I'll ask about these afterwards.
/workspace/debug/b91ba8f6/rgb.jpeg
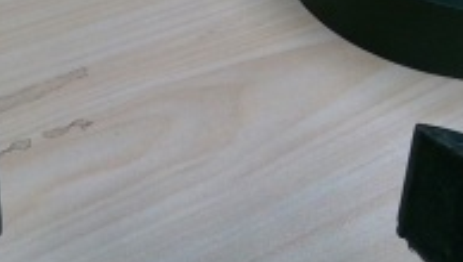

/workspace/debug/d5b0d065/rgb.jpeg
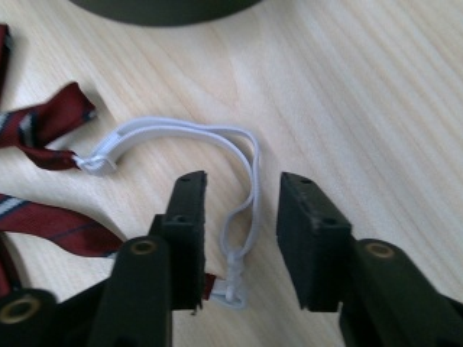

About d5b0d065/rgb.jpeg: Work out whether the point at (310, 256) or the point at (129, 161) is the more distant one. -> the point at (129, 161)
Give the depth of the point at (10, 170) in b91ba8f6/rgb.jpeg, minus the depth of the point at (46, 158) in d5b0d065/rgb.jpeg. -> 72 mm
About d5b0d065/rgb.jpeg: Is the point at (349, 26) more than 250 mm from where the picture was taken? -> nope
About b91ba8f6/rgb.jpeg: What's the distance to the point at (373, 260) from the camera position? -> 164 mm
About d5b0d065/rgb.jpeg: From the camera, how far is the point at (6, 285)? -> 114 mm
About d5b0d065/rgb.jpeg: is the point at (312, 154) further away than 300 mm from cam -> nope
